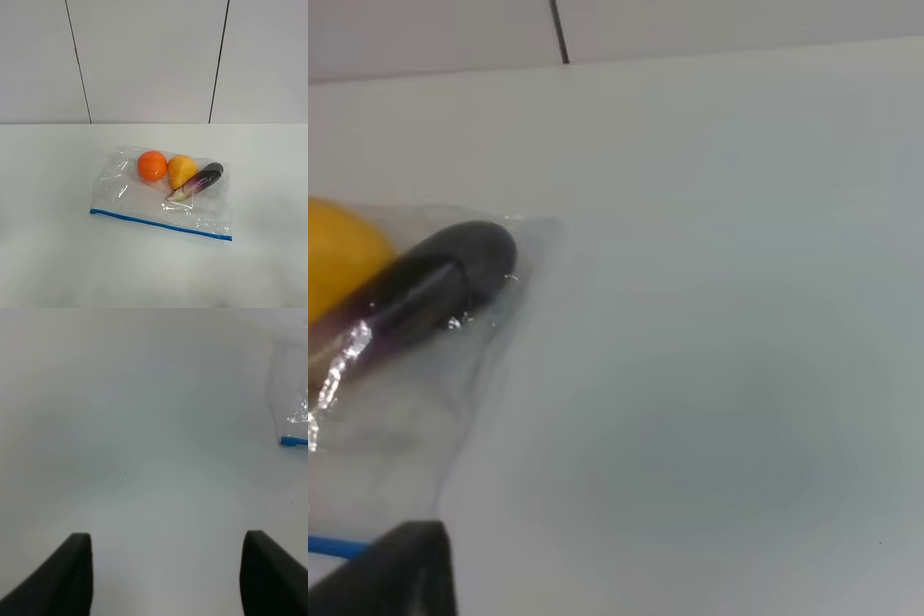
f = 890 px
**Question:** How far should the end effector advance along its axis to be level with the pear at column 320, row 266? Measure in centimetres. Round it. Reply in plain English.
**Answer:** 36 cm from the fingertips.

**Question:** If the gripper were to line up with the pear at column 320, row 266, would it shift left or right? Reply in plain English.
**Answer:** I'm going with left.

